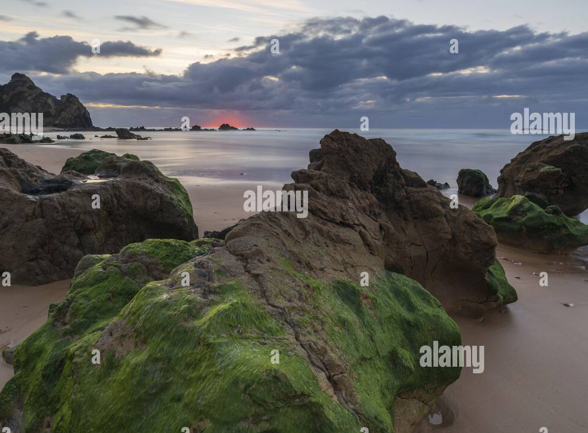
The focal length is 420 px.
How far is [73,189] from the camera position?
27.5 ft

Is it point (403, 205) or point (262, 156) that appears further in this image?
point (262, 156)

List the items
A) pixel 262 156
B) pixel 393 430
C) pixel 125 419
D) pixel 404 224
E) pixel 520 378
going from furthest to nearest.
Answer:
1. pixel 262 156
2. pixel 404 224
3. pixel 520 378
4. pixel 393 430
5. pixel 125 419

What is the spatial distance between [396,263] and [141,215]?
553 cm

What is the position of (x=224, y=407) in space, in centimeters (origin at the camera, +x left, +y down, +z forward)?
(44, 121, 260)

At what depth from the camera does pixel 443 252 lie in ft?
23.7

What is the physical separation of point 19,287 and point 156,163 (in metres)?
27.5

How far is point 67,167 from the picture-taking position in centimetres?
1455

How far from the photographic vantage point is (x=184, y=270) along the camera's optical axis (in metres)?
3.80

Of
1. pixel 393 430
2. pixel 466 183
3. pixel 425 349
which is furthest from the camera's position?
pixel 466 183

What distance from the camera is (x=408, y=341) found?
4.60m

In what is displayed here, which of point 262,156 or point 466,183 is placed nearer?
point 466,183

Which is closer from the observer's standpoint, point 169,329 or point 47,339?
point 169,329

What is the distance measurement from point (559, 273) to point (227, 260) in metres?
9.39

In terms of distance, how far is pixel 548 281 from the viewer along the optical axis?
9585 millimetres

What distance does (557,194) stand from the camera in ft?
54.3

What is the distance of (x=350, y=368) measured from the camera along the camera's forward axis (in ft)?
11.6

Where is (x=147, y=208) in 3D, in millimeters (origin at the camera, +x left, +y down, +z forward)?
(3202, -179, 9018)

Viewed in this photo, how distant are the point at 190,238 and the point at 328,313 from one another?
643 cm

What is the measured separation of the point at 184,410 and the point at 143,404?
0.38 meters

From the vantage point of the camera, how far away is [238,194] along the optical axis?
18467mm

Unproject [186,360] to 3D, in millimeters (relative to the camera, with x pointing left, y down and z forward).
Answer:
(770, 1028, 2938)

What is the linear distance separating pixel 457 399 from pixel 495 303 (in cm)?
308
